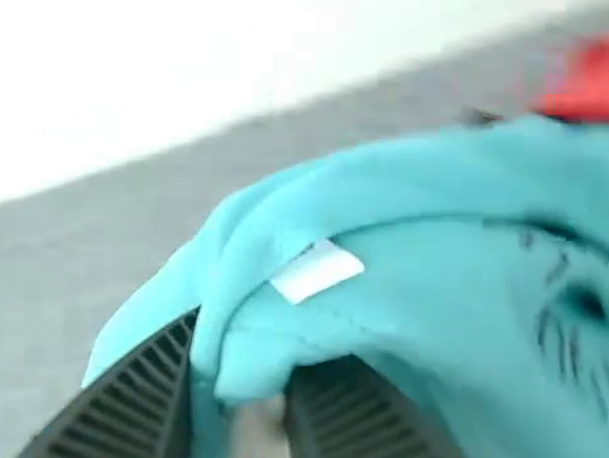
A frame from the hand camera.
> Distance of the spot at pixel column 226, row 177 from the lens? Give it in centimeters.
It's roughly 45.5 cm from the lens.
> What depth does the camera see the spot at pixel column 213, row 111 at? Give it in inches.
18.3 in, roughly.
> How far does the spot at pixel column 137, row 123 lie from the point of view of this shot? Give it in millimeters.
Somewhere near 462 mm.
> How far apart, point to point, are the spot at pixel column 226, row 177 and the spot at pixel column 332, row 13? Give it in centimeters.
~14.3 cm
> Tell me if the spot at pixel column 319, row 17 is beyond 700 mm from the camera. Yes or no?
no
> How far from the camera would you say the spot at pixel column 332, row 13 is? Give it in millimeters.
407 mm or so.
